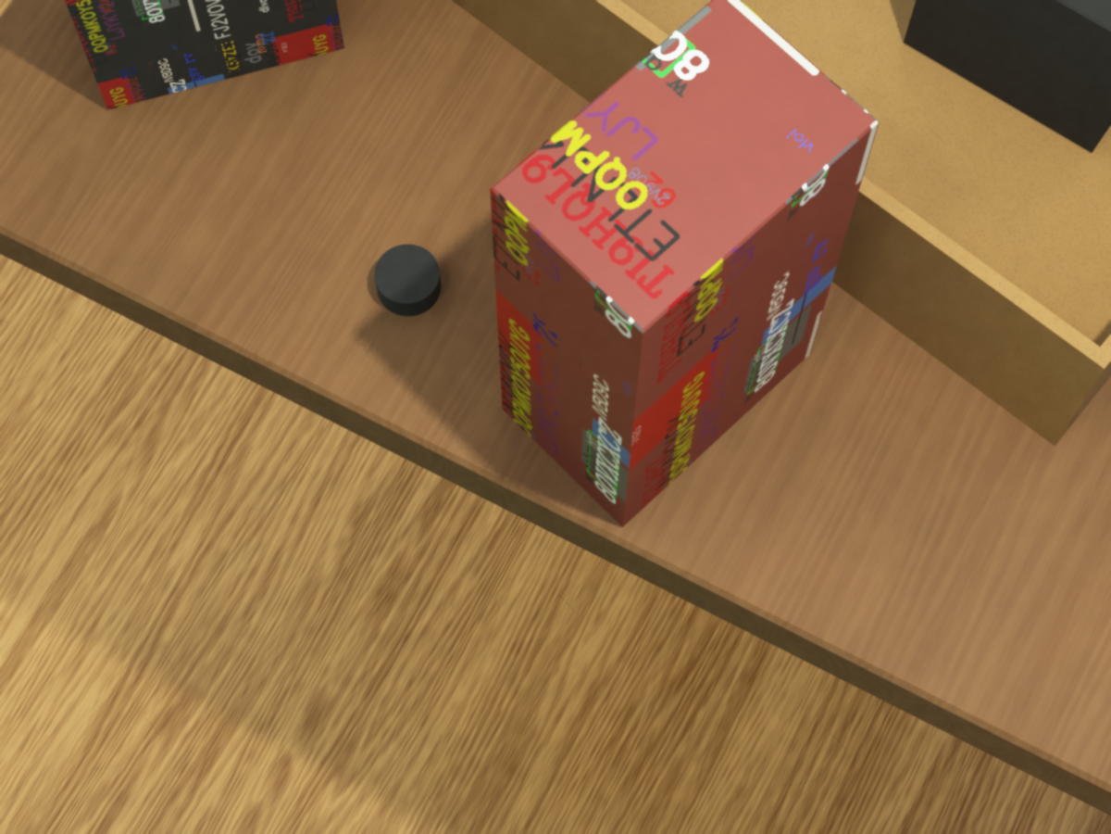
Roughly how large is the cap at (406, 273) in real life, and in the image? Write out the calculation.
True size ≈ 2.7 cm
Opposite edges: (402, 244), (412, 315)
Size in the image = √((412 − 402)² + (315 − 244)²) = 72 px
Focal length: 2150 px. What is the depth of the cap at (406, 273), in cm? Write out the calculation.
Distance from the camera = focal length × true size ÷ size in the image = 2150 × 2.7 ÷ 72 = 80.6 cm
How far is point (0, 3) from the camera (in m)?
1.730
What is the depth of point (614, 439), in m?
0.703
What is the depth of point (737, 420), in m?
0.786
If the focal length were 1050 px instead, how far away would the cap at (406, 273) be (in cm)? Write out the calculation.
Distance from the camera = focal length × true size ÷ size in the image = 1050 × 2.7 ÷ 72 = 39.4 cm
